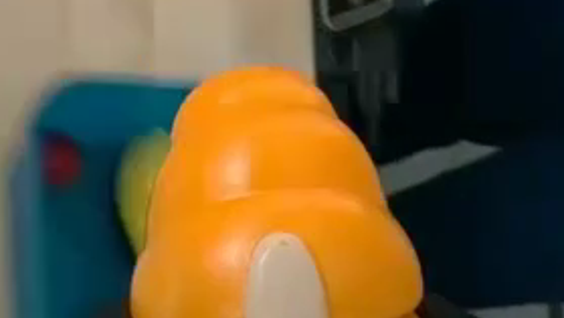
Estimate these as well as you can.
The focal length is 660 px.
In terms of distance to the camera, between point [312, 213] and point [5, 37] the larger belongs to point [5, 37].
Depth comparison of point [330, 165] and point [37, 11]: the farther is point [37, 11].
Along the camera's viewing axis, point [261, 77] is 4.1 inches out.
